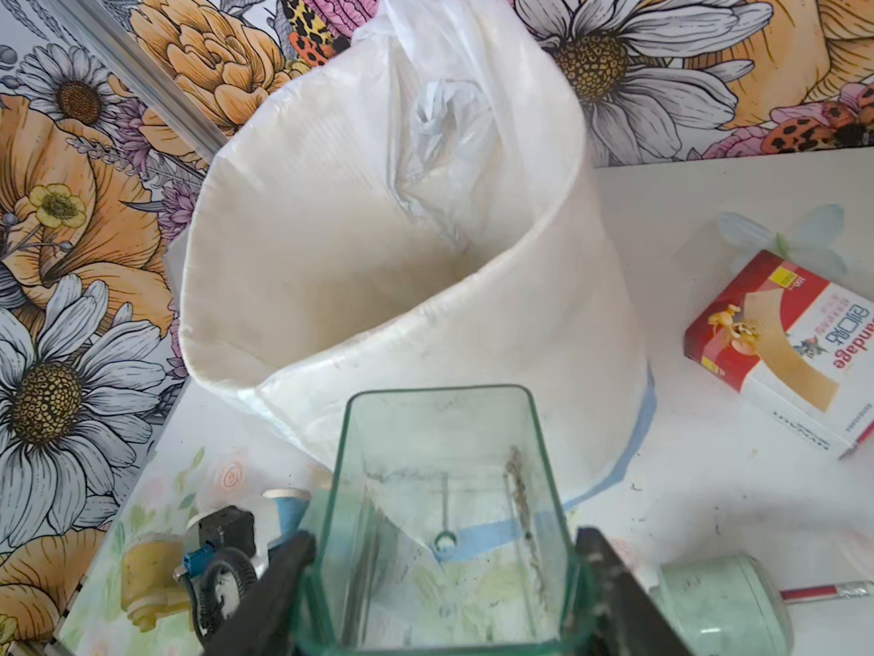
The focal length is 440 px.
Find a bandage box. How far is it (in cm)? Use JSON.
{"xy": [822, 357], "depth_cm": 34.3}
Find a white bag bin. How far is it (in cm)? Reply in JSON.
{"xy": [400, 250], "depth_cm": 43.4}
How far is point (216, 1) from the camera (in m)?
0.555
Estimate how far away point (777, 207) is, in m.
0.455
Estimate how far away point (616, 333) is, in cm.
25.6
